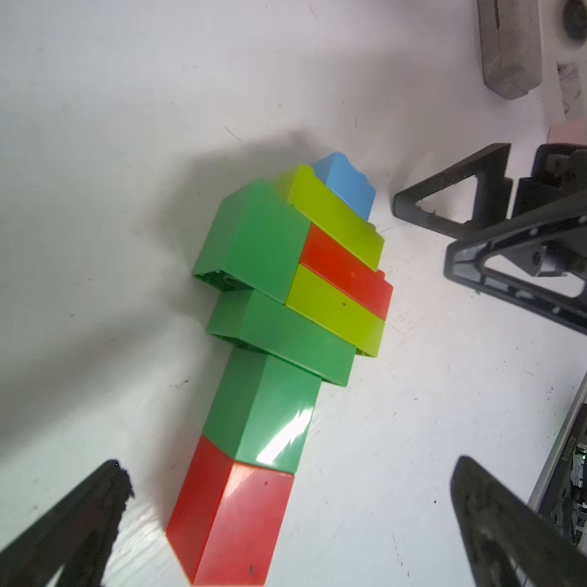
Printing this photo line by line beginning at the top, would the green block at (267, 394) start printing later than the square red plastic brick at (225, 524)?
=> no
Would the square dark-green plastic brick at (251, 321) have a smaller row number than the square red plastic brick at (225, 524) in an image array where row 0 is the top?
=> yes
